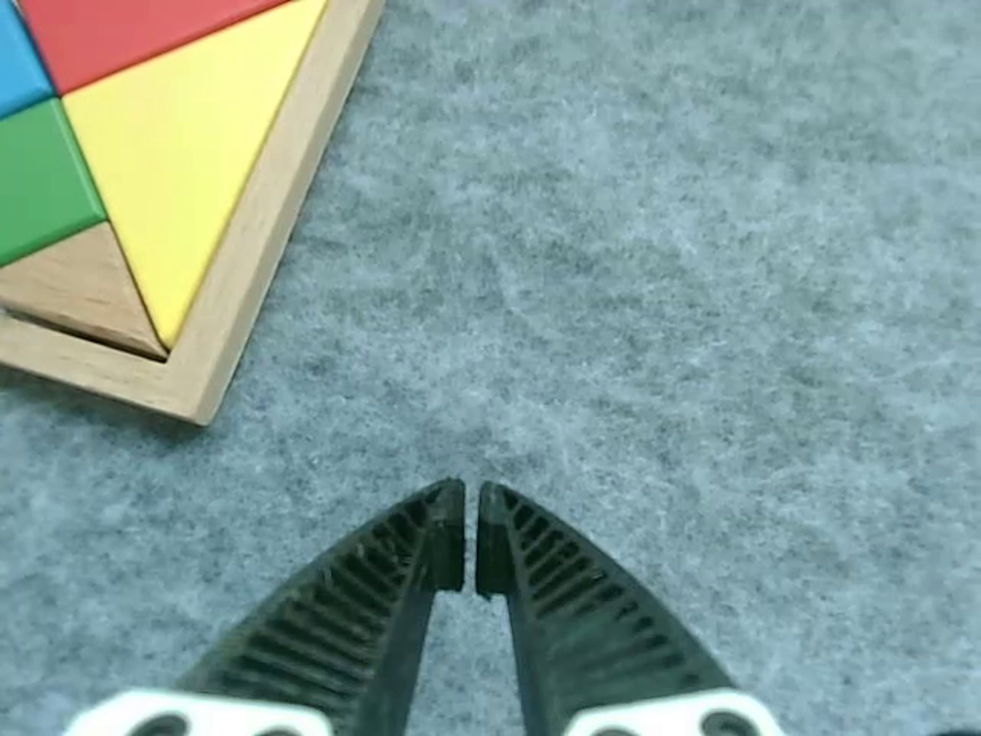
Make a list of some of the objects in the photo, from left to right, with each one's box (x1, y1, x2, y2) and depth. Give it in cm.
green block: [0, 100, 106, 267], 15.0 cm
blue block: [0, 0, 54, 118], 15.8 cm
wooden puzzle tray: [0, 0, 383, 425], 15.4 cm
natural wood triangle block: [0, 224, 167, 359], 14.5 cm
yellow triangle block: [63, 0, 326, 348], 15.5 cm

